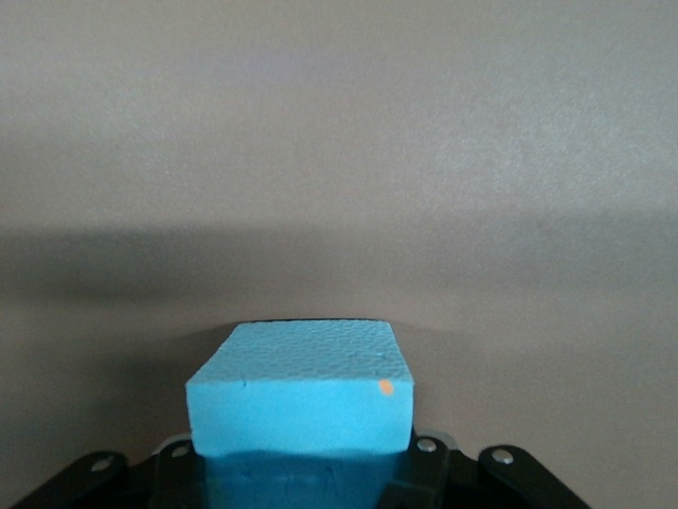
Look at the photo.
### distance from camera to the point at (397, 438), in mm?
104 millimeters

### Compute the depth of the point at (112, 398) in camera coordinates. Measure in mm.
173 millimeters

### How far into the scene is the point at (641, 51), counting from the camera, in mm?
152 millimeters

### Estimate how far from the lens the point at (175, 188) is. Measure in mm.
161 millimeters

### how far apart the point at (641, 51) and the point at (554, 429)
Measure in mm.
153 millimeters

